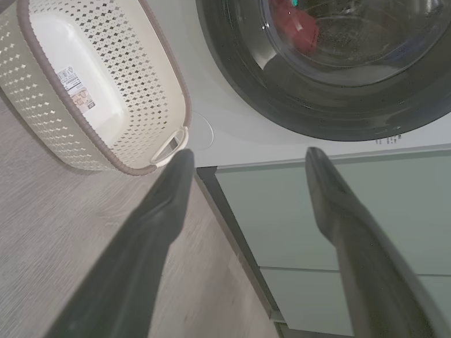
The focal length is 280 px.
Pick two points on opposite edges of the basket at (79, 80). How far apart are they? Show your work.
True size ≈ 27.0 cm
Endpoints: (19, 113), (162, 36)
Apparent size = √((162 − 19)² + (113 − 36)²) = 162 px
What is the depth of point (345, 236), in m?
0.07
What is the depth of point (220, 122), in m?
0.67
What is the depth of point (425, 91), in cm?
47.9
